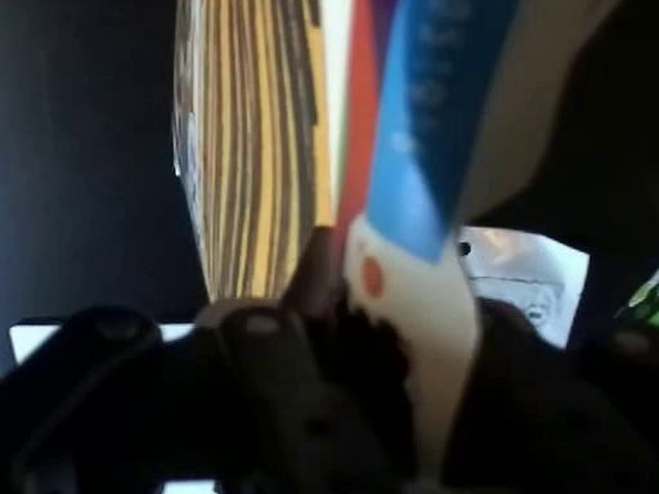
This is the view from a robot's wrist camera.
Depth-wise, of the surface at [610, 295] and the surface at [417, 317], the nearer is the surface at [417, 317].
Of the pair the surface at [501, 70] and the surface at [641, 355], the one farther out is the surface at [641, 355].
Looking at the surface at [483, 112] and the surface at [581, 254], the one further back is the surface at [581, 254].
